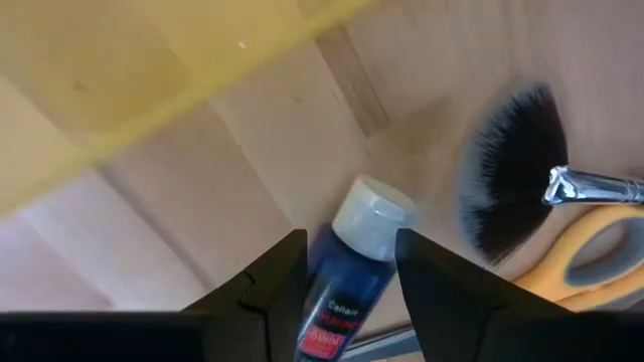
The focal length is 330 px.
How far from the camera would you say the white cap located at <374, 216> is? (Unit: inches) 4.6 inches
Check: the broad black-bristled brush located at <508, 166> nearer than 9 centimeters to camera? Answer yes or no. no
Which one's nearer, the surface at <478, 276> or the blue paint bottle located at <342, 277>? the surface at <478, 276>
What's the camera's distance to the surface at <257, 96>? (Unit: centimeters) 11.9 centimeters
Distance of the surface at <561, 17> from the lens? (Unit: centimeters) 11.9 centimeters
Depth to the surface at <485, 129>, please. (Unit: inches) 5.2 inches
